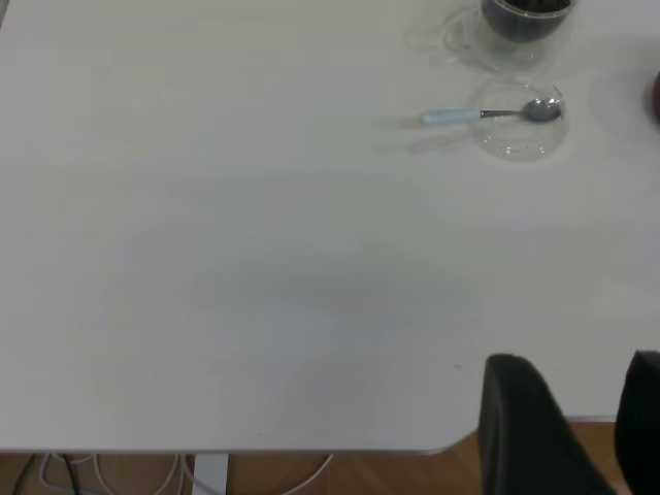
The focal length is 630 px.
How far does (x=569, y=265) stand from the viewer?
50.7 centimetres

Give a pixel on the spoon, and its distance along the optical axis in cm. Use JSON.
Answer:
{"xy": [464, 116], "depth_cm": 56.5}

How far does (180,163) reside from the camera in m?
0.540

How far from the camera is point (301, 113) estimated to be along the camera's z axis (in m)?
0.564

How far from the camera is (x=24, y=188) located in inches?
20.69

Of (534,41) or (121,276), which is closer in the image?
(121,276)

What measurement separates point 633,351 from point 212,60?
43.5 centimetres

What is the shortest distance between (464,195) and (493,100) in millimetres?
104

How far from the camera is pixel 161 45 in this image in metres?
0.593

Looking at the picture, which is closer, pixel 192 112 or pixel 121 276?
pixel 121 276

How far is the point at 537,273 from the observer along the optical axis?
503 millimetres

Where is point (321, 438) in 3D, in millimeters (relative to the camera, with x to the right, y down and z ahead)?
(-11, 130, 448)

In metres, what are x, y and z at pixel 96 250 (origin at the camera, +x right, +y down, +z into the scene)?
(-0.191, -0.004, 0.504)

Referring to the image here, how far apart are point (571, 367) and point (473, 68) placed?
11.26 inches

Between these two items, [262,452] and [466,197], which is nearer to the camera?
[262,452]

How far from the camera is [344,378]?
465 mm

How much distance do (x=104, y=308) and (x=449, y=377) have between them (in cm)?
26.5

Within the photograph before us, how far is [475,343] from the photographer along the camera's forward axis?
18.82 inches
